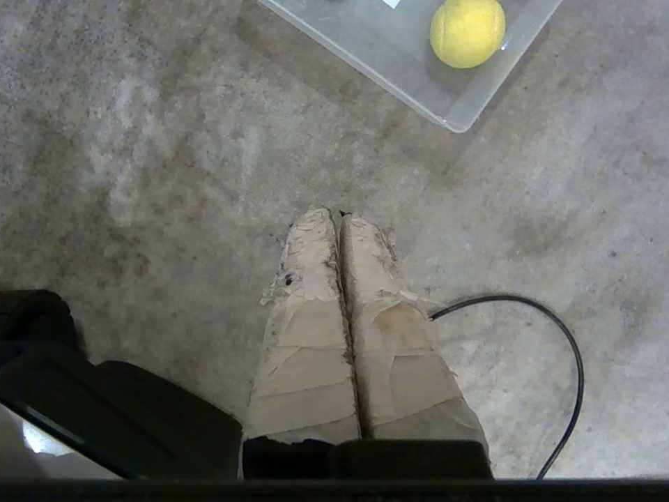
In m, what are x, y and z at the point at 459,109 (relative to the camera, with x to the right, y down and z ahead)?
(0.127, -0.146, 0.473)

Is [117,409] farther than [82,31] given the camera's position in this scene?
No

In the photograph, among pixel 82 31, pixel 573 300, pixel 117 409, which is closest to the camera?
pixel 117 409

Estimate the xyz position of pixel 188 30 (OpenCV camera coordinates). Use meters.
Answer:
(-0.152, -0.228, 0.450)

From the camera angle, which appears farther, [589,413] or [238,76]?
[589,413]

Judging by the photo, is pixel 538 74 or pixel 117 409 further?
pixel 538 74

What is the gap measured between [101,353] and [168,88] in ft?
1.049

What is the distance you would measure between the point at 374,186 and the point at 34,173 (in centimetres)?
37.8

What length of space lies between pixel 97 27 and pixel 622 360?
27.16 inches

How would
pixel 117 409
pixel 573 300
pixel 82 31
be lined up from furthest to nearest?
pixel 573 300
pixel 82 31
pixel 117 409

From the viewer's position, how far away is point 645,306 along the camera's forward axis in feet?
1.735

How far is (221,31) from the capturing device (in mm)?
452

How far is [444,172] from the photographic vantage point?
48.9 cm

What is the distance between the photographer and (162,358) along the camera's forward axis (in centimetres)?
52.2

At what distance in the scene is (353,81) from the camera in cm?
46.8

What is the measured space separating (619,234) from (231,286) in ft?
1.418

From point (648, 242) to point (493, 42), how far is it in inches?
11.22

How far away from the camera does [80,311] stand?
1.659 feet

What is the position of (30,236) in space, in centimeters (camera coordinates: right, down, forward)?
(-35.1, -1.6, 48.6)

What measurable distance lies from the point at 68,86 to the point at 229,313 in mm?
303

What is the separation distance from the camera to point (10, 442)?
0.283m

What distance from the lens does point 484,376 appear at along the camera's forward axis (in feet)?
1.769

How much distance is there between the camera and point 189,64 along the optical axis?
457 millimetres
